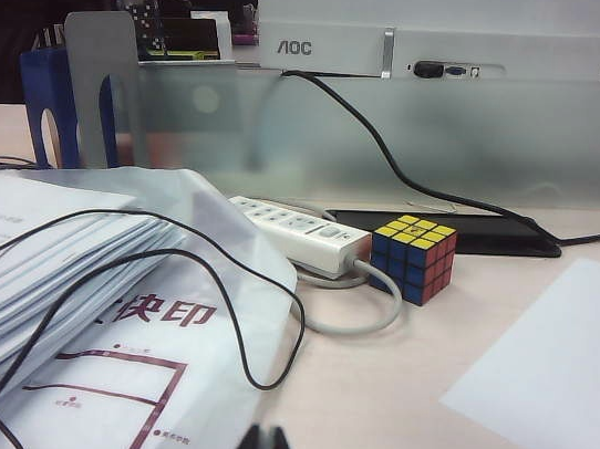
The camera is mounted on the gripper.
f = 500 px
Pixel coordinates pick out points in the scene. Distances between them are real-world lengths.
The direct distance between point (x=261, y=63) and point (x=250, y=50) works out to 105 inches.
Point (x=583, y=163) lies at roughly 25 inches from the camera.
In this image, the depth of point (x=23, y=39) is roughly 73 inches.
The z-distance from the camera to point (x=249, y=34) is 131 inches.
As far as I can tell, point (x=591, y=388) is 14 inches from the camera.
